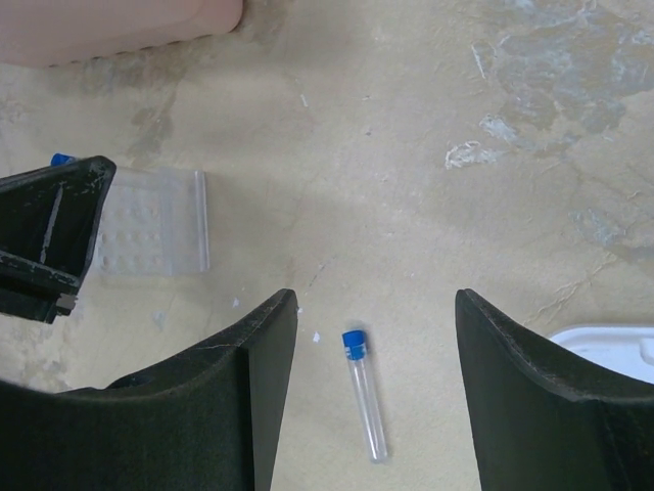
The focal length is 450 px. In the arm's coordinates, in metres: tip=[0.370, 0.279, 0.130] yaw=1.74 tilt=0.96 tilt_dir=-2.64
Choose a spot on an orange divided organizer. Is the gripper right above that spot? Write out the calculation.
Orange divided organizer: at (30, 33)
Where the gripper would land: (462, 277)
Gap right in the image: about -0.282 m
Gap up in the image: about 0.163 m
Image right, in the arm's axes = (cos(yaw), sin(yaw)) = (cos(1.74), sin(1.74)) = (-0.168, 0.986)
Image up, in the arm's axes = (-sin(yaw), cos(yaw)) = (-0.986, -0.168)
Move = gap right * image right + gap up * image up = -0.282 * (-0.168, 0.986) + 0.163 * (-0.986, -0.168) = (-0.113, -0.305) m
Goal = tip + move = (0.370, 0.279) + (-0.113, -0.305) = (0.257, -0.026) m
Distance to move = sqrt((-0.113)^2 + (-0.305)^2) = 0.325 m
Lined up (within 0.02 m)? 0.325 >= 0.02, so no
